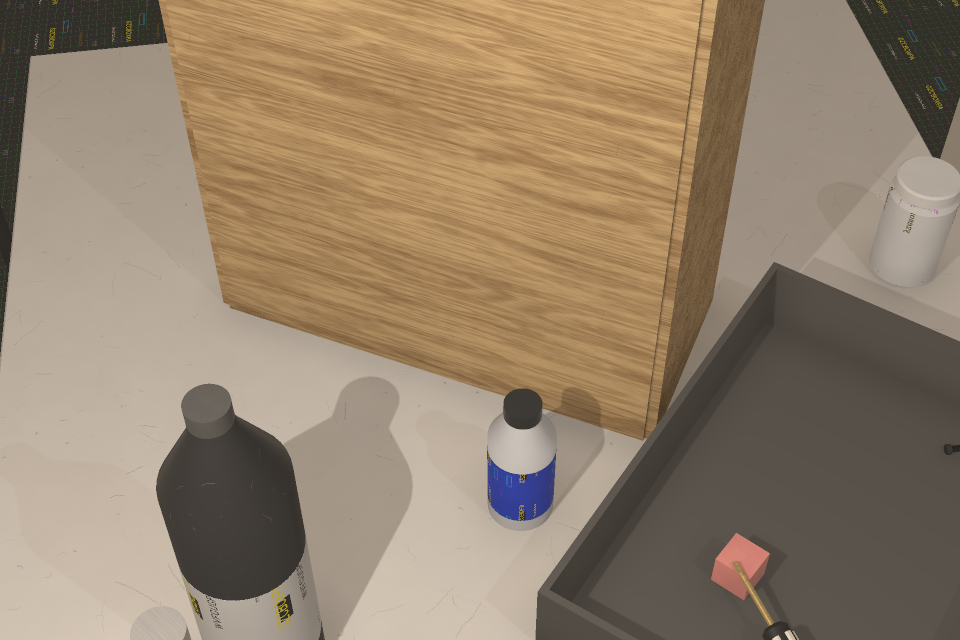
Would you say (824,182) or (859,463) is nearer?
(859,463)

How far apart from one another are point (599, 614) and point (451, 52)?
17.59 inches

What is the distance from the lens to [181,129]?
1.478 m

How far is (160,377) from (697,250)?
1.623ft

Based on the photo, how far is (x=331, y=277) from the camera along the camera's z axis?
1.211 m

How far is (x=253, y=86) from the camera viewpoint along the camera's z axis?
1077 millimetres

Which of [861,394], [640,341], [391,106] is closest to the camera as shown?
[391,106]

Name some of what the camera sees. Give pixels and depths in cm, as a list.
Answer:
- bottle [237,526]: 86.5 cm

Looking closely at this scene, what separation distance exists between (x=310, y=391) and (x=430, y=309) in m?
0.141

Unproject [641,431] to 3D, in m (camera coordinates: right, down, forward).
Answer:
(0.139, 0.096, 1.192)

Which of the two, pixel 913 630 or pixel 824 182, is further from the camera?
pixel 824 182

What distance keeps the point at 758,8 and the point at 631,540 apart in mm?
431

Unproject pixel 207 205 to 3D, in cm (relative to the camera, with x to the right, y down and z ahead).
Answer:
(-23.8, -10.0, 121.4)

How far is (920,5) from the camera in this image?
3049mm

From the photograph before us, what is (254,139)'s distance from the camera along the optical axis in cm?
112.1

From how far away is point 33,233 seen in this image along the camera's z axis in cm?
137.5

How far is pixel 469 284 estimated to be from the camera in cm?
114.3

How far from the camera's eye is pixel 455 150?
103.9 cm
